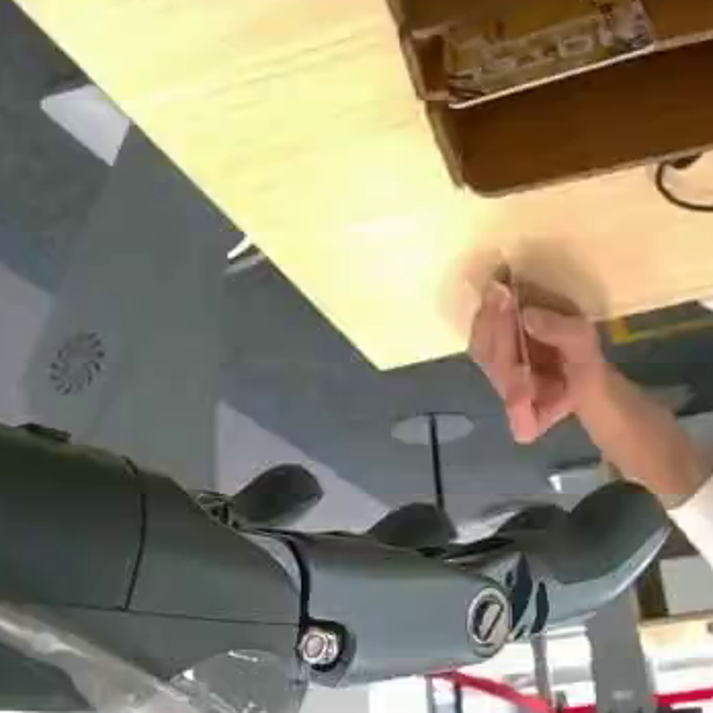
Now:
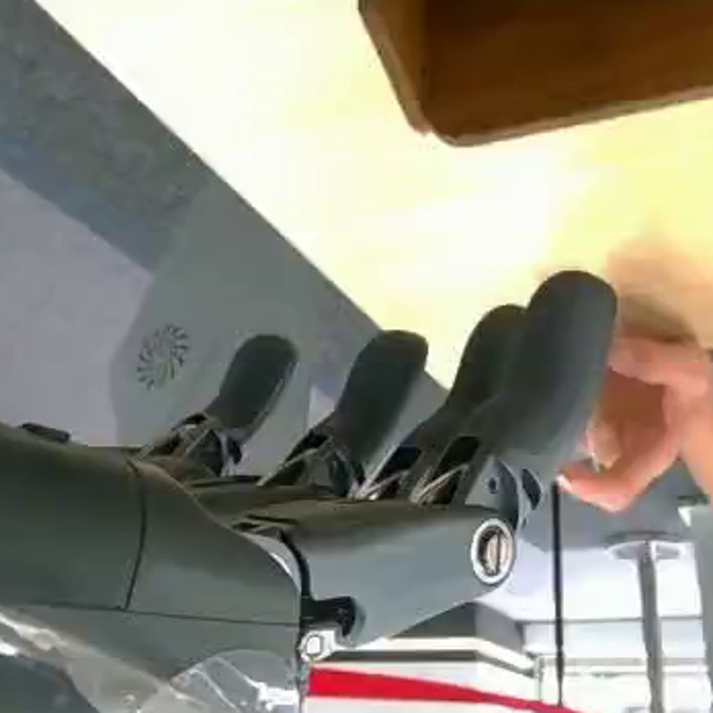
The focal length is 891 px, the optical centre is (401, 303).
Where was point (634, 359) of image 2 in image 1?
[542, 326]
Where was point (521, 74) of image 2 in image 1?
[522, 152]
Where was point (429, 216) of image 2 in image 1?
[380, 226]
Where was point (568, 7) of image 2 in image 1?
[546, 108]
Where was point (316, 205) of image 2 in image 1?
[290, 222]
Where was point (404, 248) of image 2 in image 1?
[357, 254]
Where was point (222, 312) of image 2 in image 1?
[135, 317]
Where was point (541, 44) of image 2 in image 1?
[532, 132]
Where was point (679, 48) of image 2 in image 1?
[618, 137]
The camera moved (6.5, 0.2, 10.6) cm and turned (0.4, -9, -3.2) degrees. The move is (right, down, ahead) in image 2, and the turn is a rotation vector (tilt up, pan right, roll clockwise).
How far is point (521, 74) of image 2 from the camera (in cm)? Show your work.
Match in image 1: (522, 152)
Lens distortion: small
With the camera's turn undone = (522, 152) rotated by (-0.4, 9, 3.2) degrees = (677, 164)
Shift in x = 677 - 521 = 156 px
Pixels from centre = 677 - 401 = 276 px
Depth = (focal length * move right - pixels from centre * move ahead) / shift = (891 * 6.5 - 276 * 10.6) / 156 = (5791.5 - 2925.6) / 156 = 2865.9 / 156 = 18.4 cm
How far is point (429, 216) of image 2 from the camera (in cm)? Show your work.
Match in image 1: (380, 226)
Lens distortion: small
With the camera's turn undone = (380, 226) rotated by (-0.4, 9, 3.2) degrees = (525, 234)
Shift in x = 525 - 429 = 96 px
Pixels from centre = 525 - 401 = 124 px
Depth = (focal length * move right - pixels from centre * move ahead) / shift = (891 * 6.5 - 124 * 10.6) / 96 = (5791.5 - 1314.4) / 96 = 4477.1 / 96 = 46.6 cm
